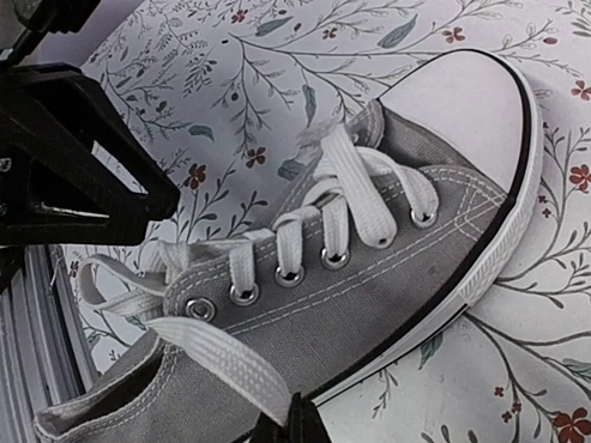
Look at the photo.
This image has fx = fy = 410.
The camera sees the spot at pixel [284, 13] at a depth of 0.293 m.
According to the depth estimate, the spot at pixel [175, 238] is 0.245 m from the camera.
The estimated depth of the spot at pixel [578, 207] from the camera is 0.145 m.
